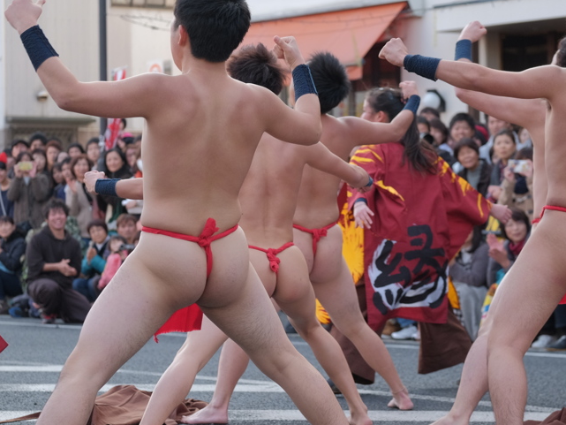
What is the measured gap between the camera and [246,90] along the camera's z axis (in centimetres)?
441

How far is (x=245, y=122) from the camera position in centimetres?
438

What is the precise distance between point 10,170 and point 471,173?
746 centimetres

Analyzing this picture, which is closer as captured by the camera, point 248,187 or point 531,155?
point 248,187

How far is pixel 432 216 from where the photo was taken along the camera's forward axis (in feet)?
25.4

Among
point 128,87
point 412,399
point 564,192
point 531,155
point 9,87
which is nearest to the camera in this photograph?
point 128,87

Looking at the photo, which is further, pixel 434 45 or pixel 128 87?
pixel 434 45

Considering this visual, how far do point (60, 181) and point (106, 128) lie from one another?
173 inches

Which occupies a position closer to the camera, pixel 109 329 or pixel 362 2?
pixel 109 329

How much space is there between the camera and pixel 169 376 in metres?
5.46

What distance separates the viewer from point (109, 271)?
13174 mm

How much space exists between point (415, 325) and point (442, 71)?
7023 millimetres

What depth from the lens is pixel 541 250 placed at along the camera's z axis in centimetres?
506

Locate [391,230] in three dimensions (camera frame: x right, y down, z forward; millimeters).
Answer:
(729, 118, 7708)

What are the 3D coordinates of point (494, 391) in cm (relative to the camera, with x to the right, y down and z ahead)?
(91, 77, 493)

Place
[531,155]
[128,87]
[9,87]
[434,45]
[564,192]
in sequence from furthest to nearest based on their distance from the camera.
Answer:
1. [9,87]
2. [434,45]
3. [531,155]
4. [564,192]
5. [128,87]

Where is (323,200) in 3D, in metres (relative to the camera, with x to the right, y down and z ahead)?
(0.23, -0.07, 6.53)

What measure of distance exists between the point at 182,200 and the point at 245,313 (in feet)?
1.67

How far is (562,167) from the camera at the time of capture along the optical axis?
200 inches

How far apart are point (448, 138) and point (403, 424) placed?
6.47m

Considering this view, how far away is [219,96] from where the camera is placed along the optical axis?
14.2 ft

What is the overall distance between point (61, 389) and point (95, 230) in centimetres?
981

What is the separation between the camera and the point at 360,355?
24.5 ft
